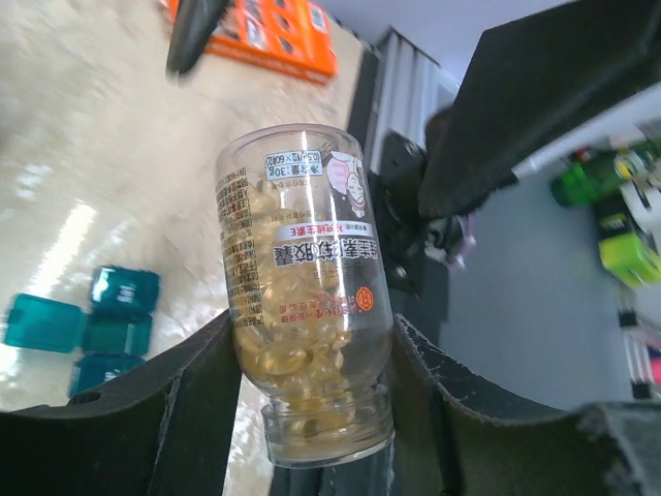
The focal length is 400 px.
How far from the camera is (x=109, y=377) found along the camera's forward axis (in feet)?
0.790

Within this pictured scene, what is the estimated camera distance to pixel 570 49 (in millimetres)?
117

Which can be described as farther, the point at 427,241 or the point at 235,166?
the point at 427,241

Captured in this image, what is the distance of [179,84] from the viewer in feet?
1.194

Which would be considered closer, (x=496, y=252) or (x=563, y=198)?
(x=496, y=252)

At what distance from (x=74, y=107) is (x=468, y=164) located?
0.311 metres

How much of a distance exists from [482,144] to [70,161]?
0.292m

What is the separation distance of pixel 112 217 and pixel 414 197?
27.2 cm

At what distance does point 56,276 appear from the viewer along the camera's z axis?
0.263m

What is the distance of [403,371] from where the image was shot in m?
0.093

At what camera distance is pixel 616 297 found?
0.677 m

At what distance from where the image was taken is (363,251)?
4.58 inches

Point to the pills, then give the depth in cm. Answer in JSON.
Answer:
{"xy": [294, 357], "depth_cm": 10.4}

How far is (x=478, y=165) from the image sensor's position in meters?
0.130

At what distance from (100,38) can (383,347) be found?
1.217 ft

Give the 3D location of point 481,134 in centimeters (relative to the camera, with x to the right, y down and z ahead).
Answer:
(4.8, -3.9, 13.3)

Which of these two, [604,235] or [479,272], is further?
[604,235]

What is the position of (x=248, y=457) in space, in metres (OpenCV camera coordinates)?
(-0.017, 0.040, 0.078)
